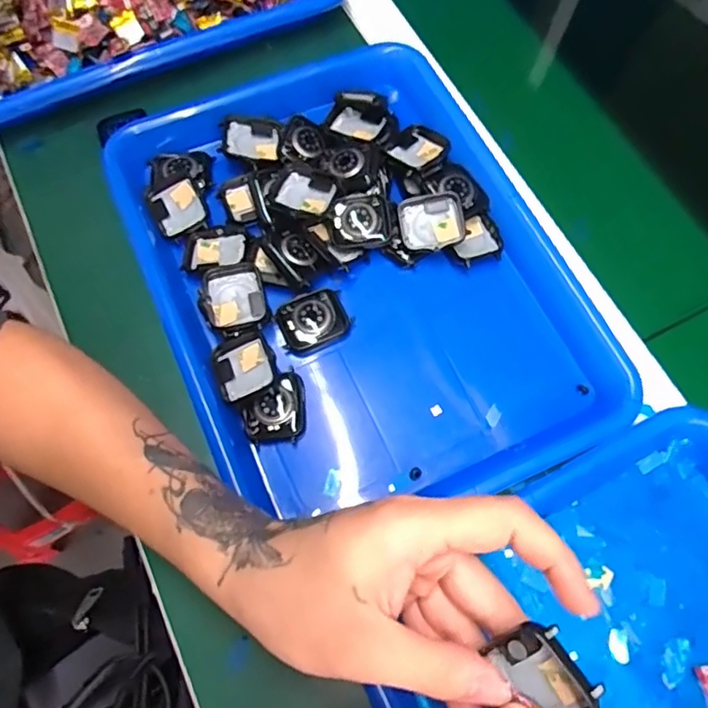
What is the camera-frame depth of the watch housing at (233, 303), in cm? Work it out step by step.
Opposite edges: (198, 306), (264, 288)
True size across the line of sight ≈ 4.4 cm
Size in pixels = √((264 − 198)² + (306 − 288)²) = 68 px
Focal length ≈ 570 px
Depth = focal length × true size ÷ size in pixels = 570 × 4.4 ÷ 68 = 36.9 cm
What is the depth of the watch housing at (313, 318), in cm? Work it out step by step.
Opposite edges: (282, 336), (343, 306)
True size across the line of sight ≈ 4.4 cm
Size in pixels = √((343 − 282)² + (336 − 306)²) = 68 px
Depth = focal length × true size ÷ size in pixels = 570 × 4.4 ÷ 68 = 36.9 cm
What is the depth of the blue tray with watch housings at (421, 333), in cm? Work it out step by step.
Opposite edges: (289, 70), (458, 496)
True size across the line of sight ≈ 31.0 cm
Size in pixels = √((458 − 289)² + (496 − 70)²) = 458 px
Depth = focal length × true size ÷ size in pixels = 570 × 31.0 ÷ 458 = 38.6 cm
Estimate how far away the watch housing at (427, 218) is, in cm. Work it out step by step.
Opposite edges: (398, 221), (465, 221)
True size across the line of sight ≈ 4.6 cm
Size in pixels = 465 − 398 = 67 px
Depth = focal length × true size ÷ size in pixels = 570 × 4.6 ÷ 67 = 39.1 cm
